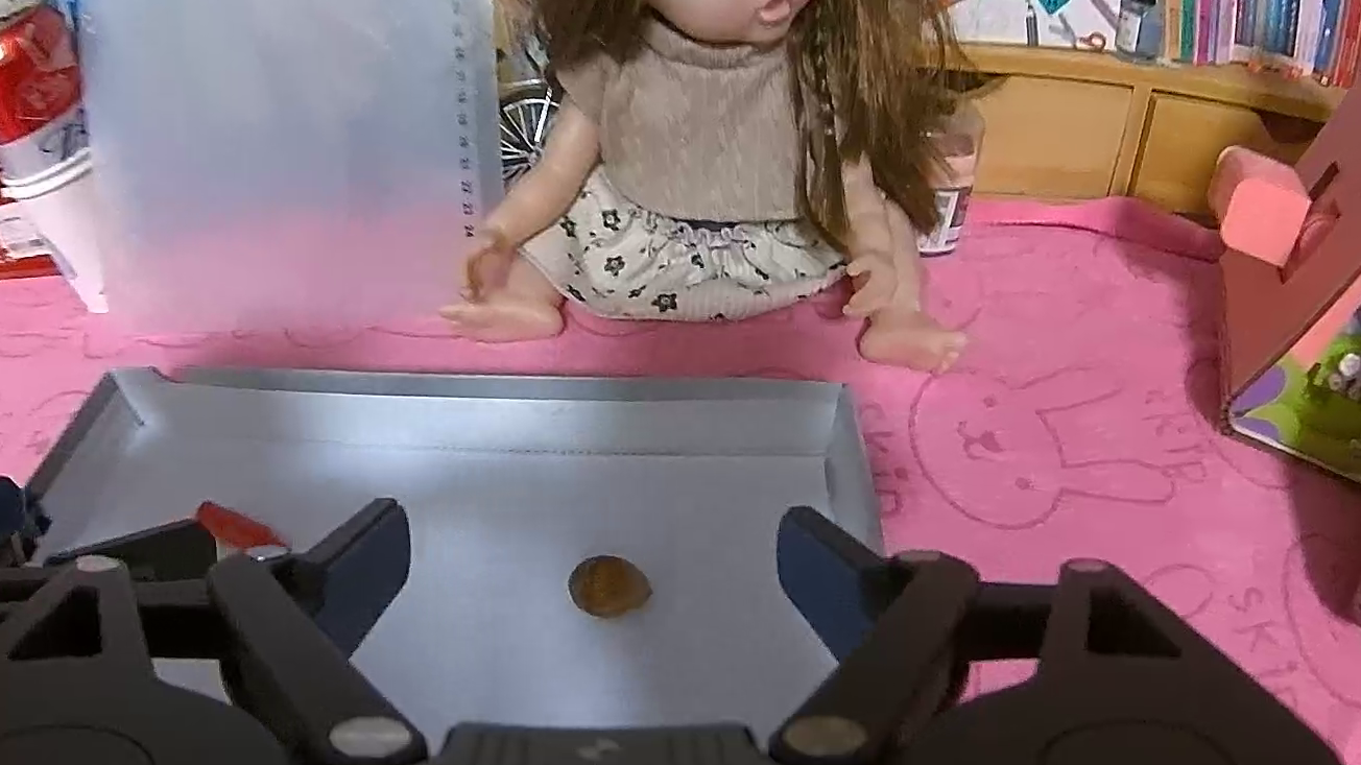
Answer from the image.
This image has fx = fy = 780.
Q: If you rotated this photo by 180 degrees, would the doll seen at (x=703, y=78) be the lower of the two, compared with the brown disc seen at (x=606, y=586)?
A: yes
Q: Reading the picture as a north-up map, is the brown disc seen at (x=606, y=586) further south than the doll seen at (x=703, y=78)?
A: yes
